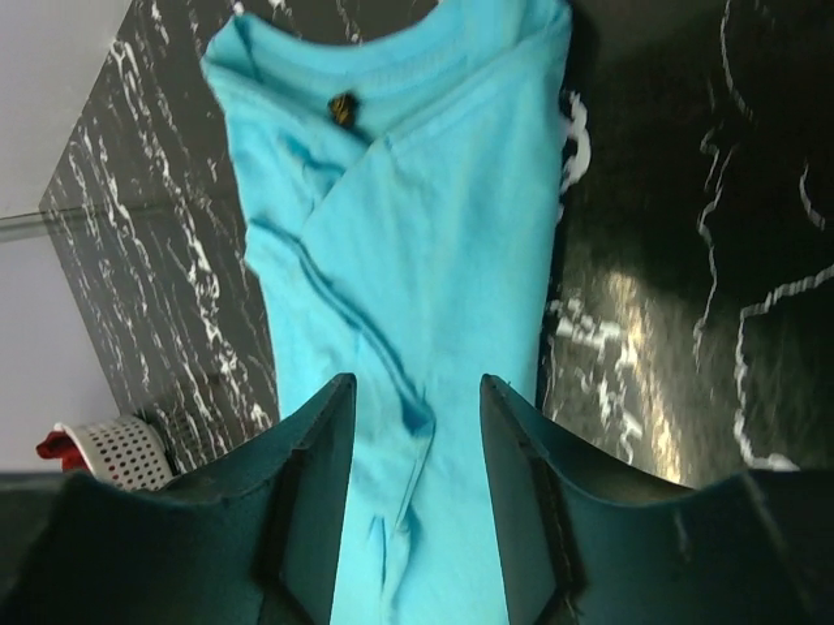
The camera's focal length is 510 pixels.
Operator: Check whether the turquoise t-shirt at (418, 235) sits less than 100 mm away from the jaw tips. Yes or no?
Robot: yes
